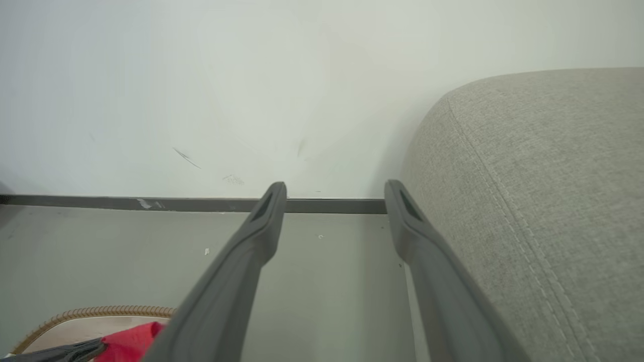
The z-distance from the camera to the surface at 410,160 is 32 centimeters.
The surface at 232,305 has a depth from the camera of 6 centimeters.
The photo places the surface at 385,239 at a depth of 52 centimeters.
By my estimate, the surface at 567,46 is 29 centimeters from the camera.
By my estimate, the surface at 70,137 is 52 centimeters from the camera.
